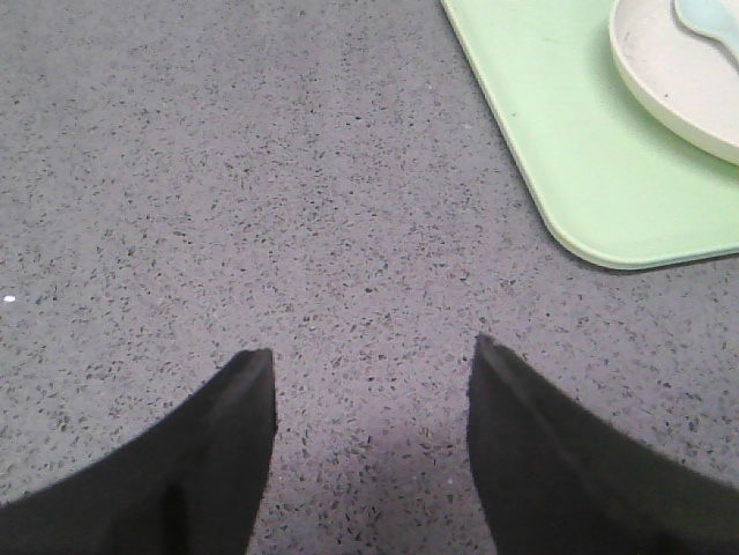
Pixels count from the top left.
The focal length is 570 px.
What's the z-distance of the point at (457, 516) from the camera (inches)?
8.2in
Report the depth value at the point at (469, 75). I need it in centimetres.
35.2cm
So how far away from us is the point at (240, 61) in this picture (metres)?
0.358m
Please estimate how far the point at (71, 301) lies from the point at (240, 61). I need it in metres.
0.181m
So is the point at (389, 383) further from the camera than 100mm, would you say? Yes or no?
yes
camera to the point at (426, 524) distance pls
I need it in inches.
8.1in
